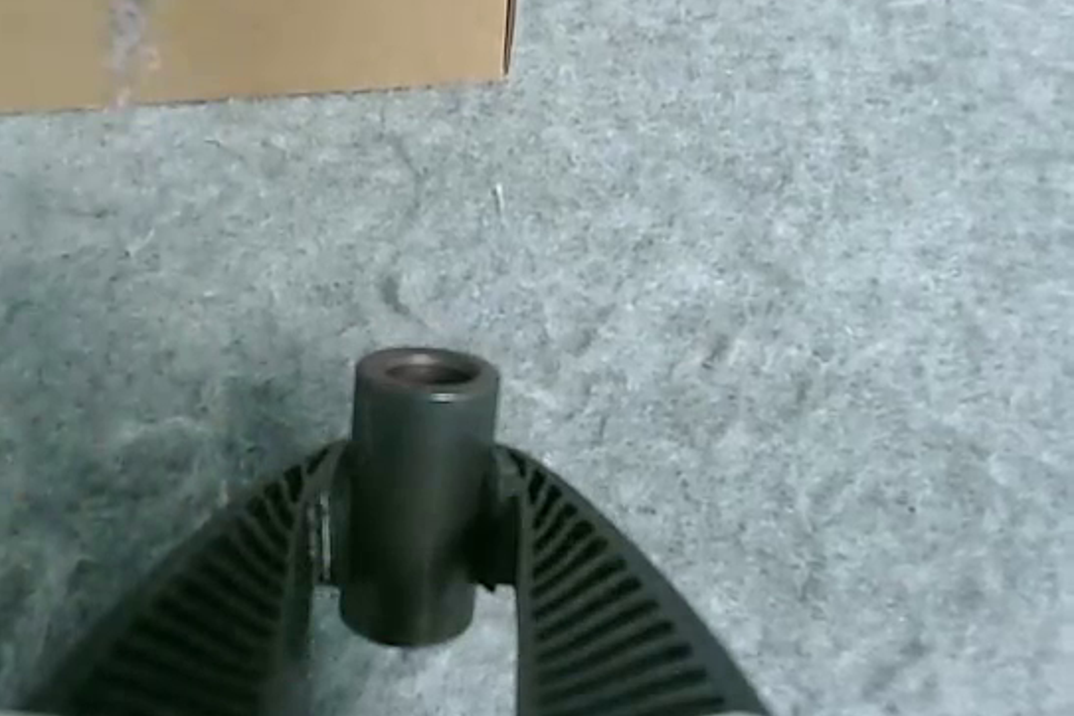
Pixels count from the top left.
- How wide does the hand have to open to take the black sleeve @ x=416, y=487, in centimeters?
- 2.1 centimeters
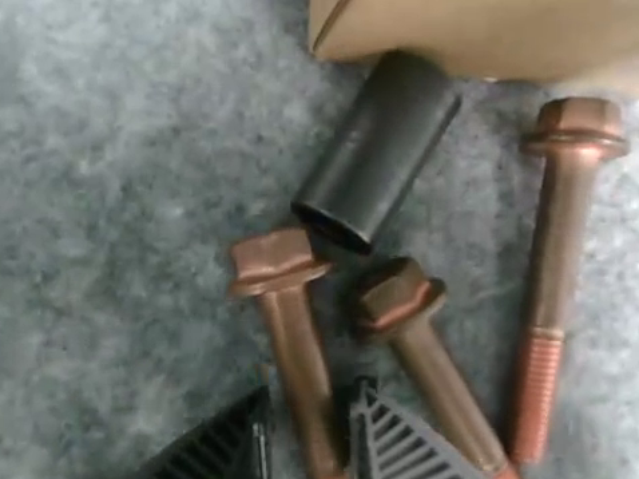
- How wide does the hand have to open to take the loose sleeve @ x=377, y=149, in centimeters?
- 1.7 centimeters
